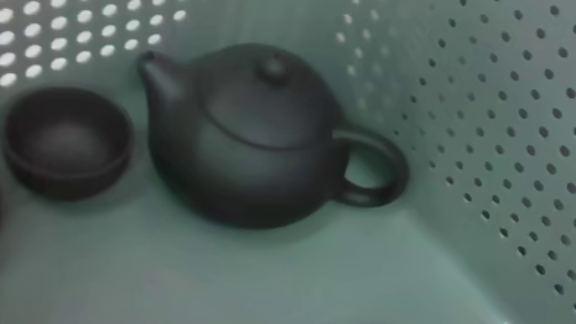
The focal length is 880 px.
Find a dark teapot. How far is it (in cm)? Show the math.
Pixel: (252, 140)
Edge pixels: (150, 145), (355, 127)
Span in the image = √((355 - 150)² + (145 - 127)²) = 206 px
Physical span ≈ 8.3 cm
Distance = focal length · physical span / span in the image = 880 · 8.3 / 206 = 35.5 cm
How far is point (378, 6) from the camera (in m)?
0.35
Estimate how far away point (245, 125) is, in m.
0.34
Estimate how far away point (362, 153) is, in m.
0.39
